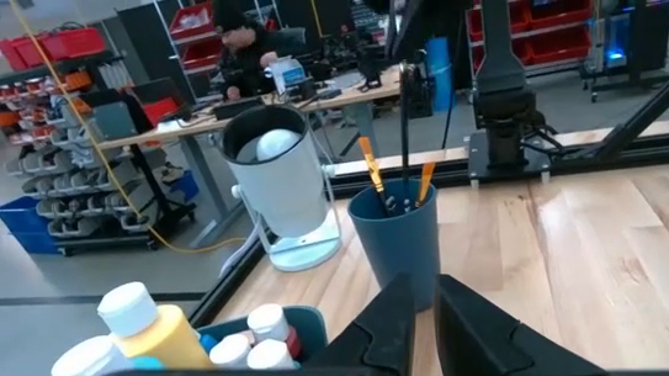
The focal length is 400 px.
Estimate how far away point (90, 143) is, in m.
2.316
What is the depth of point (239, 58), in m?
2.533
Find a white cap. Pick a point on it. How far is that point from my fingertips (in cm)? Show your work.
Where the fingertips would meet: at (424, 295), depth ≈ 11.0 cm
White cap: at (128, 308), depth ≈ 23.6 cm
Ahead = object depth − fingertip depth = 23.6 − 11.0 = 12.6 cm
Right of the fingertips ≈ -16.5 cm
Down from the fingertips ≈ 3.1 cm
Straight-line distance = √(ahead² + right² + down²) = √(12.6² + (-16.5)² + 3.1²) = 21.0 cm
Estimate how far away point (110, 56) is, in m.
2.440
